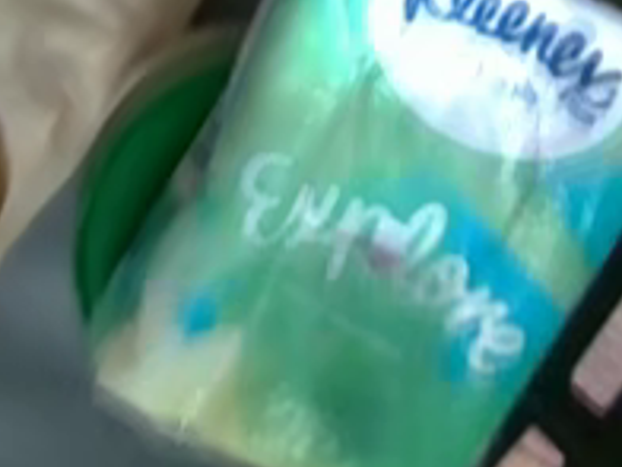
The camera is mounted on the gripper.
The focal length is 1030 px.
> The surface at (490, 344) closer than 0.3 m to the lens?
Yes.
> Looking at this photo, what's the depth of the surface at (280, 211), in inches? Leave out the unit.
5.1
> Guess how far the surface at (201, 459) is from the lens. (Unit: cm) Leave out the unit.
25.4
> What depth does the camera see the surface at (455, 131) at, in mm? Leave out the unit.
129
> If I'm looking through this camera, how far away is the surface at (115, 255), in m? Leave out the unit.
0.169
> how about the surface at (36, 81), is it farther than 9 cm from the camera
Yes.
